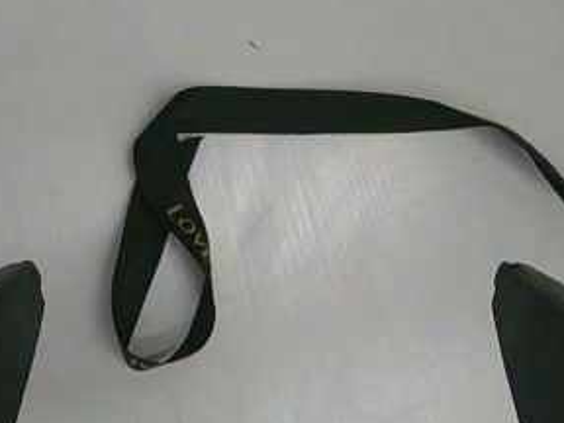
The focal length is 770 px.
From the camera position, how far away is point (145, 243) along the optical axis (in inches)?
15.13

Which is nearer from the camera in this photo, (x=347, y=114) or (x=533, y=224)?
(x=347, y=114)

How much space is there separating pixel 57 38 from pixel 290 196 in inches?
5.66

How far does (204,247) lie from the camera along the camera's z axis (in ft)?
1.286

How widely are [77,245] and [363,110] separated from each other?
16.7cm

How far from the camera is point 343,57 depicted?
420 millimetres

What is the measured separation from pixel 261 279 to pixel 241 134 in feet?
0.252

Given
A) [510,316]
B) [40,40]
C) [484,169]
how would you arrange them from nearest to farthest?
[510,316] → [40,40] → [484,169]

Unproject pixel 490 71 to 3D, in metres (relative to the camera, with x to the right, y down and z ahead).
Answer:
(0.121, -0.082, 0.446)

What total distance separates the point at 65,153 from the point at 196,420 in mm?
150

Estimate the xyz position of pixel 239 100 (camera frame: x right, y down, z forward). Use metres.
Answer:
(-0.022, -0.058, 0.399)

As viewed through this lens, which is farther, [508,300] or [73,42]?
[73,42]

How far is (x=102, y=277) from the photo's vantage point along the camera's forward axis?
38.3cm

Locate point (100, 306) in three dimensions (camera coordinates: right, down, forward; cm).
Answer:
(-9.0, 4.7, 38.2)

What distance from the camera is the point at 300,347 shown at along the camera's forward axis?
411mm

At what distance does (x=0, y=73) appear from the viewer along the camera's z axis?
371 millimetres

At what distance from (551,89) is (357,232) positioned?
151 millimetres

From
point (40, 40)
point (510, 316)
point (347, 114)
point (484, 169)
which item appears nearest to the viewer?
point (510, 316)

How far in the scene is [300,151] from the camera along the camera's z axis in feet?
1.355

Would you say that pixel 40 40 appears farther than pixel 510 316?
Yes

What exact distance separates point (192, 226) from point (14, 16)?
135mm

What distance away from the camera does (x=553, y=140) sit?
0.457m

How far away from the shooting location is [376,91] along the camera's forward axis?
16.75 inches
